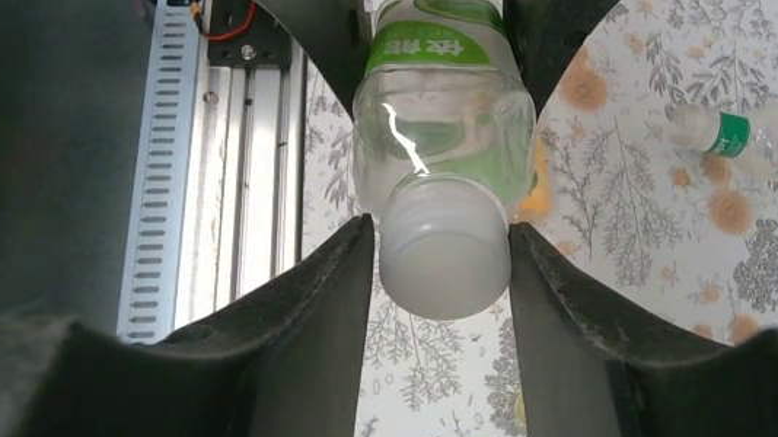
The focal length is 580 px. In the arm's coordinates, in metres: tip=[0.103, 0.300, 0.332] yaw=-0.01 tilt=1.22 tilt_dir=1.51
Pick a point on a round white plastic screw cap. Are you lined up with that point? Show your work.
Round white plastic screw cap: pixel (440, 249)
Going straight down, the gripper lands at: (439, 233)
Error right in the picture ≈ -0.002 m
Error up in the picture ≈ -0.007 m
Picture right, in the arm's axes = (cos(yaw), sin(yaw)) = (cos(-0.01), sin(-0.01)) = (1.000, -0.010)
Picture up, in the arm's axes = (-sin(yaw), cos(yaw)) = (0.010, 1.000)
Move = error right × picture right + error up × picture up = -0.002 × (1.000, -0.010) + (-0.007) × (0.010, 1.000) = (-0.002, -0.007) m
Target = tip + move = (0.103, 0.300) + (-0.002, -0.007) = (0.101, 0.293) m
Distance to move = √((-0.002)² + (-0.007)²) = 0.007 m
Lined up (within 0.02 m)? 0.007 < 0.02, so yes
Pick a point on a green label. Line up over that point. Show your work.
Green label: pixel (431, 42)
Going straight down, the gripper lands at: (439, 233)
Error right in the picture ≈ -0.001 m
Error up in the picture ≈ 0.067 m
Picture right, in the arm's axes = (cos(yaw), sin(yaw)) = (cos(-0.01), sin(-0.01)) = (1.000, -0.010)
Picture up, in the arm's axes = (-sin(yaw), cos(yaw)) = (0.010, 1.000)
Move = error right × picture right + error up × picture up = -0.001 × (1.000, -0.010) + 0.067 × (0.010, 1.000) = (0.000, 0.067) m
Target = tip + move = (0.103, 0.300) + (0.000, 0.067) = (0.103, 0.367) m
Distance to move = √(0.000² + 0.067²) = 0.067 m
Lined up to begin with (within 0.02 m)? 0.067 ≥ 0.02, so no
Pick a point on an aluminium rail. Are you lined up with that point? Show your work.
Aluminium rail: pixel (223, 162)
Going straight down, the gripper lands at: (439, 233)
Error right in the picture ≈ -0.140 m
Error up in the picture ≈ 0.128 m
Picture right, in the arm's axes = (cos(yaw), sin(yaw)) = (cos(-0.01), sin(-0.01)) = (1.000, -0.010)
Picture up, in the arm's axes = (-sin(yaw), cos(yaw)) = (0.010, 1.000)
Move = error right × picture right + error up × picture up = -0.140 × (1.000, -0.010) + 0.128 × (0.010, 1.000) = (-0.139, 0.129) m
Target = tip + move = (0.103, 0.300) + (-0.139, 0.129) = (-0.036, 0.429) m
Distance to move = √((-0.139)² + 0.129²) = 0.190 m
Lined up (within 0.02 m)? 0.190 ≥ 0.02, so no
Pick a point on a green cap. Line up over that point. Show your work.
Green cap: pixel (730, 134)
Going straight down, the gripper lands at: (439, 233)
Error right in the picture ≈ 0.283 m
Error up in the picture ≈ 0.156 m
Picture right, in the arm's axes = (cos(yaw), sin(yaw)) = (cos(-0.01), sin(-0.01)) = (1.000, -0.010)
Picture up, in the arm's axes = (-sin(yaw), cos(yaw)) = (0.010, 1.000)
Move = error right × picture right + error up × picture up = 0.283 × (1.000, -0.010) + 0.156 × (0.010, 1.000) = (0.285, 0.153) m
Target = tip + move = (0.103, 0.300) + (0.285, 0.153) = (0.388, 0.453) m
Distance to move = √(0.285² + 0.153²) = 0.323 m
Lined up to begin with (within 0.02 m)? 0.323 ≥ 0.02, so no
